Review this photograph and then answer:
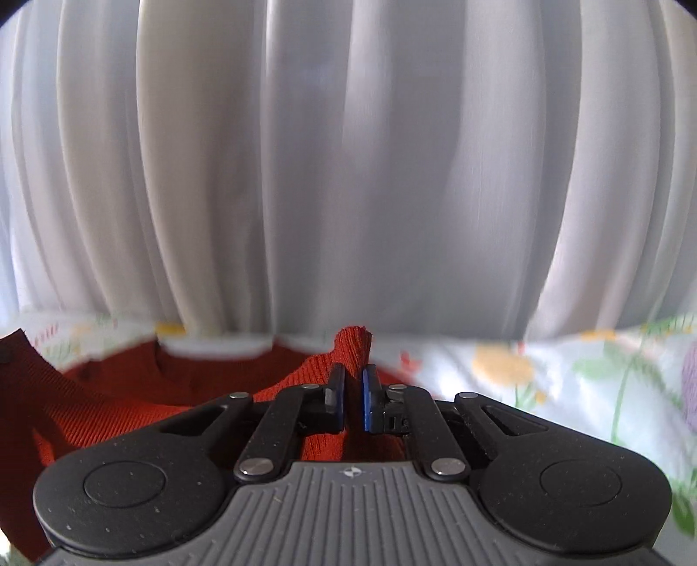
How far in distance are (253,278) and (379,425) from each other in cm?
36.5

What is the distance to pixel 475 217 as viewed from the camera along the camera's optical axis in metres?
0.34

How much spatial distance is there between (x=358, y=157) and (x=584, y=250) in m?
0.29

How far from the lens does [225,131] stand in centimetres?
32.2

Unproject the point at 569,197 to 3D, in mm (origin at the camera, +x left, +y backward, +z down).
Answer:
(-254, -305, -115)

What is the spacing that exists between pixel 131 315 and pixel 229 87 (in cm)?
39.0

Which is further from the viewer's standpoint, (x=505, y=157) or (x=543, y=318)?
(x=543, y=318)

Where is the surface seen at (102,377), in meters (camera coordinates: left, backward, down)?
(0.308, -0.306, 0.100)

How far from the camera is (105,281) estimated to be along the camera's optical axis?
42.2 centimetres

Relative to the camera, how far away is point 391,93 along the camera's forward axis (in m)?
0.29

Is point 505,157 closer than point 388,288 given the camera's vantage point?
Yes

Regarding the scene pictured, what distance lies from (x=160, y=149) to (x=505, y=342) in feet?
1.67

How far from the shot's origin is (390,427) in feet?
0.30

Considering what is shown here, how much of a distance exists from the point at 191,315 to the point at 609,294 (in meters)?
0.59

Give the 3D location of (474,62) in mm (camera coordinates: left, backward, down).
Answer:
(-127, -255, -243)

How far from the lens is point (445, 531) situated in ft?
0.13

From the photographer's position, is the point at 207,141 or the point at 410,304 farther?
the point at 410,304

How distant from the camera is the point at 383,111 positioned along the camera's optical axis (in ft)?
0.98

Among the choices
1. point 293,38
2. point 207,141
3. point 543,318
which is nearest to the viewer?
point 293,38

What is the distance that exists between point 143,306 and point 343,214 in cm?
35.3

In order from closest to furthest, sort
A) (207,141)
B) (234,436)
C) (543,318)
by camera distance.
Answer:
(234,436)
(207,141)
(543,318)

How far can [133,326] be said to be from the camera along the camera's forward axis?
0.43m

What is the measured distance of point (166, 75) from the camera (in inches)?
10.11
